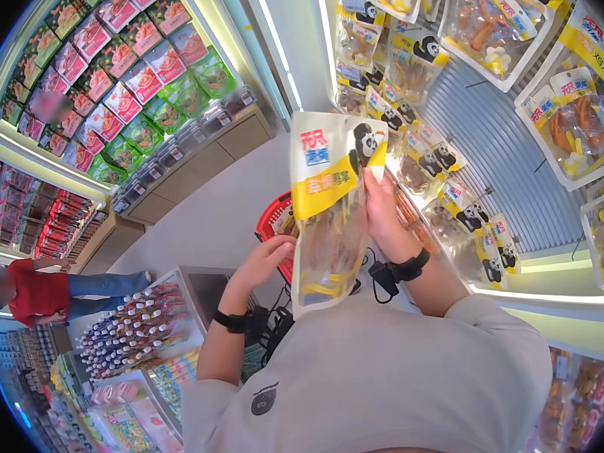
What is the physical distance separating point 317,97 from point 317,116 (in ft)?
3.626

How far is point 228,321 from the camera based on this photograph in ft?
1.248

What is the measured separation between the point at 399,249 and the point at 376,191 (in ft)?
0.341

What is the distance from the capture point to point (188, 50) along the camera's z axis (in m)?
0.912

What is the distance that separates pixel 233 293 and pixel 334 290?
18.0 centimetres

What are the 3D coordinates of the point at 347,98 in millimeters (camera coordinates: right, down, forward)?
(200, -580, 931)

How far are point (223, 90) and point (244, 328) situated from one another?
4.711 ft

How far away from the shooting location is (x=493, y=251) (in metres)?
0.553

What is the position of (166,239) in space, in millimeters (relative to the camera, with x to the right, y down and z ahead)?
(-1331, 132, 2013)

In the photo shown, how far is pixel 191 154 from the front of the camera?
1424 millimetres

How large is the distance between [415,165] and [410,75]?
332 millimetres

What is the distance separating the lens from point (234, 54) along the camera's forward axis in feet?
4.167

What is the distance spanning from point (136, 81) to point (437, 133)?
150.9 cm

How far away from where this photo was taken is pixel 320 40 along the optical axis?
2.440 ft

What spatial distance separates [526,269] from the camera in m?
0.481

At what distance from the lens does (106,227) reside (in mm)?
1583

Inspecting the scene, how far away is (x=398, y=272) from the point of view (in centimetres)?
37.7

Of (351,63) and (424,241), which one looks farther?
(424,241)

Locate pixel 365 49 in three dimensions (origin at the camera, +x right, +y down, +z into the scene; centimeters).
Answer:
(20.7, -59.8, 59.8)
